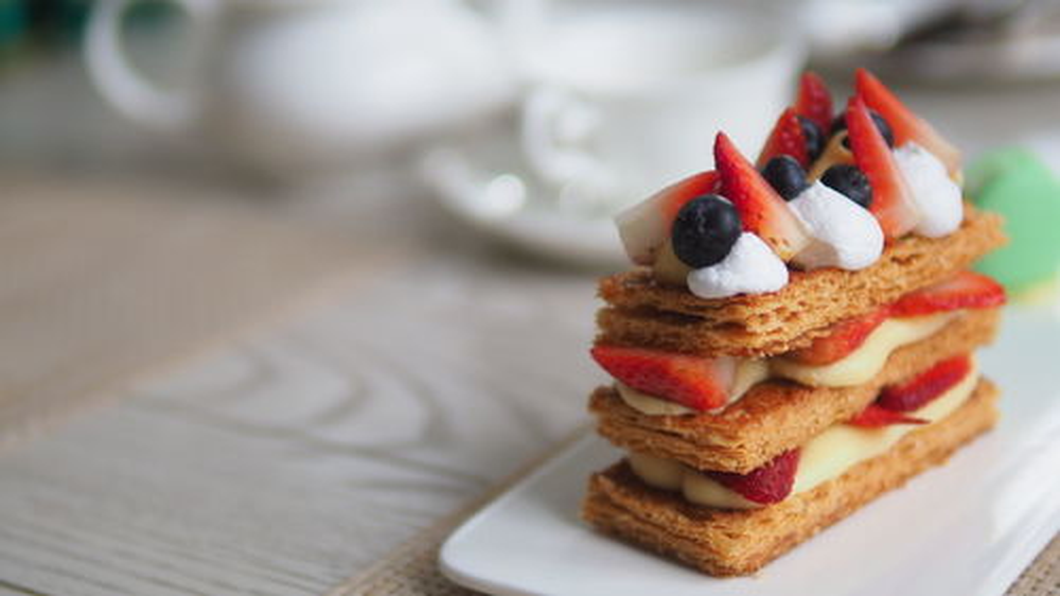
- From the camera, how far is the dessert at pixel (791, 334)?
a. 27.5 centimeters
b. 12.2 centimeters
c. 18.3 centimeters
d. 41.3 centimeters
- d
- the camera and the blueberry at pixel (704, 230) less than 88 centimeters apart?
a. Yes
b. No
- a
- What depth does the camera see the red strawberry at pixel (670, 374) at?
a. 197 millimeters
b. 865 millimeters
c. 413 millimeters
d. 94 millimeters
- c
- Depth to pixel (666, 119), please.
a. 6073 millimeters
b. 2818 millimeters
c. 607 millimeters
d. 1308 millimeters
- c
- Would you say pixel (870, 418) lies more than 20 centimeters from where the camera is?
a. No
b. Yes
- b
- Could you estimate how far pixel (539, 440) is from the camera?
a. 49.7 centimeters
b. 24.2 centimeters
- a
